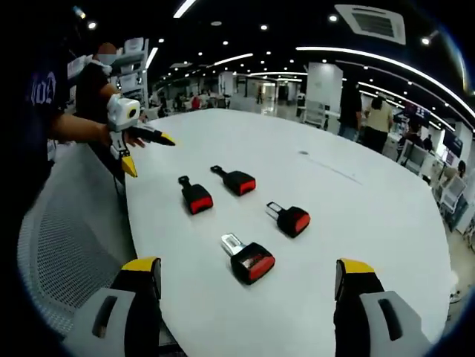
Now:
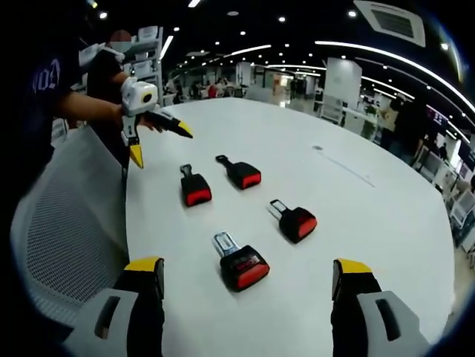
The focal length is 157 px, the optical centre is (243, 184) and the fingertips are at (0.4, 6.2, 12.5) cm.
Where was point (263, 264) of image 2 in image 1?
[269, 256]
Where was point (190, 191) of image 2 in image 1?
[192, 200]
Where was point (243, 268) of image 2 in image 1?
[252, 262]
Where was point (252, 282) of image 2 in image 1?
[262, 273]
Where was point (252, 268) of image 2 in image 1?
[260, 261]
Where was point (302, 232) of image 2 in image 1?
[298, 227]
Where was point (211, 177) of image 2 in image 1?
[210, 186]
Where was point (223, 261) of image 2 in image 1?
[233, 259]
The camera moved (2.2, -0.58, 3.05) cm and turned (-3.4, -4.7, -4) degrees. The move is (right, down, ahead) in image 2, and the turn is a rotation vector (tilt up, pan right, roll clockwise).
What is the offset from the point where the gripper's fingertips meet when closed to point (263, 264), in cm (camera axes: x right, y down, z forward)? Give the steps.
Same point in image 1: (269, 256)
Lens distortion: small
Corrected for the turn = (269, 256) rotated by (3.4, 4.7, 4) degrees = (277, 248)
Disparity in y = 248 - 264 = -16 px
Pixels from centre = 248 - 184 = 64 px
Depth = (focal length * move down - pixels from centre * move ahead) / disparity = (157 * (-0.58) - 64 * 3.05) / (-16) = (-91.06 - 195.2) / (-16) = -286.26 / (-16) = 17.9 cm
Right of the camera: about 2.5 cm
Down from the camera: about 10.1 cm
Offset = (right, down, depth) - fingertips = (2.5, 10.1, 17.9) - (0.4, 6.2, 12.5) = (2.1, 3.9, 5.4) cm
Would the fingertips close on that exact spot? no
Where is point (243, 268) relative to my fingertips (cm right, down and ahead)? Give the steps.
Same point in image 1: (252, 262)
Lens distortion: small
Corrected for the turn = (252, 262) rotated by (3.4, 4.7, 4) degrees = (260, 252)
Disparity in x = 260 - 243 = 17 px
Pixels from centre = 260 - 243 = 17 px
Depth = (focal length * move right - pixels from centre * move ahead) / disparity = (157 * 2.2 - 17 * 3.05) / 17 = (345.4 - 51.85) / 17 = 293.55 / 17 = 17.3 cm
Right of the camera: about 0.0 cm
Down from the camera: about 10.4 cm
Offset = (right, down, depth) - fingertips = (0.0, 10.4, 17.3) - (0.4, 6.2, 12.5) = (-0.4, 4.2, 4.8) cm
Would the fingertips close on that exact spot? no
